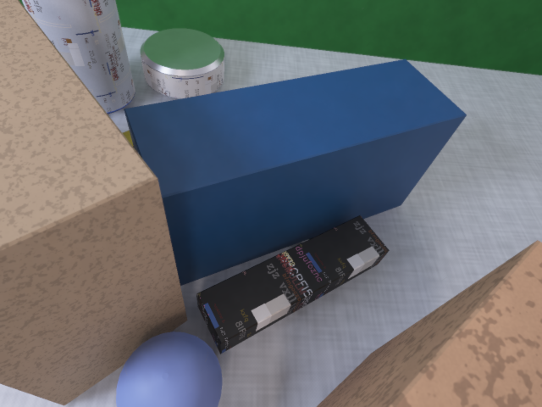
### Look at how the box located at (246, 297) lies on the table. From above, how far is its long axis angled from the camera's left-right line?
roughly 31°

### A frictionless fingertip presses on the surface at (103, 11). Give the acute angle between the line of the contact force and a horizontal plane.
roughly 0°

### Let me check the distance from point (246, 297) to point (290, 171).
roughly 8.6 centimeters

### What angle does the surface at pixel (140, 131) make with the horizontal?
roughly 0°

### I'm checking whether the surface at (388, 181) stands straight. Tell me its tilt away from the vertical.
roughly 0°

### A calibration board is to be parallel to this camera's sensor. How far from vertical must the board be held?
roughly 53°

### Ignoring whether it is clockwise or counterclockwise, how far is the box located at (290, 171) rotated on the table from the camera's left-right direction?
roughly 25°

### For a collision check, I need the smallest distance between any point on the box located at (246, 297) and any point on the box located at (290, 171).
roughly 0.6 centimeters

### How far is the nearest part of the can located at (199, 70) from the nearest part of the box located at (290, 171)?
roughly 12.3 centimeters

